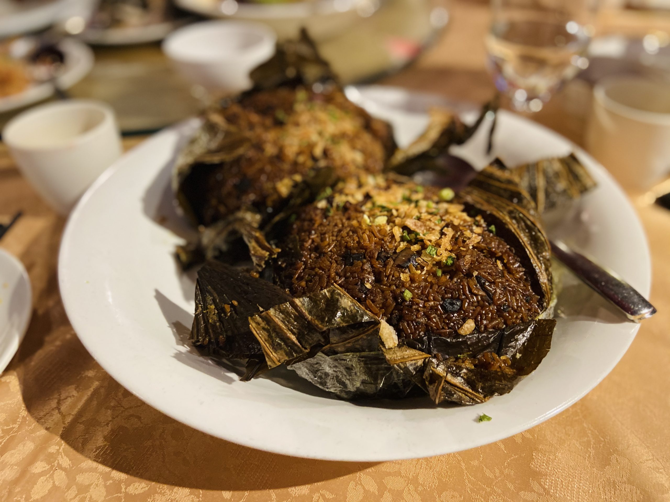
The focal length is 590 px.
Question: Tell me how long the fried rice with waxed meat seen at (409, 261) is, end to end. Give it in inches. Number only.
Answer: 5.3

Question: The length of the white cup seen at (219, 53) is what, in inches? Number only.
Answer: 3.9

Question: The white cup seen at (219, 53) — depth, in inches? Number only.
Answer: 23.2

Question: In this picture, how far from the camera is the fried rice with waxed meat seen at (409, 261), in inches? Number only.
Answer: 12.0

